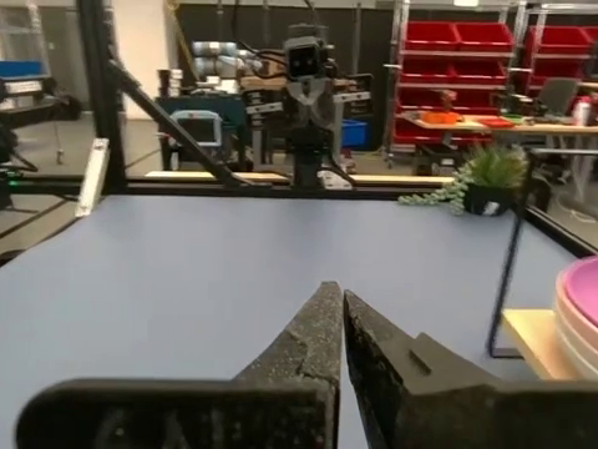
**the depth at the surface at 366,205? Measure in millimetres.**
About 716 mm

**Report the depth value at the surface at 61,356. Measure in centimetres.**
About 33.5 cm

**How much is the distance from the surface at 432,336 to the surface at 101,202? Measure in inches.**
About 22.9 in

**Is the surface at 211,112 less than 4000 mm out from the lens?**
Yes

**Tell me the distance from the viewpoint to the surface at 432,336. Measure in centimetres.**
About 37.6 cm

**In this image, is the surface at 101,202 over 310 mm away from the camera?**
Yes

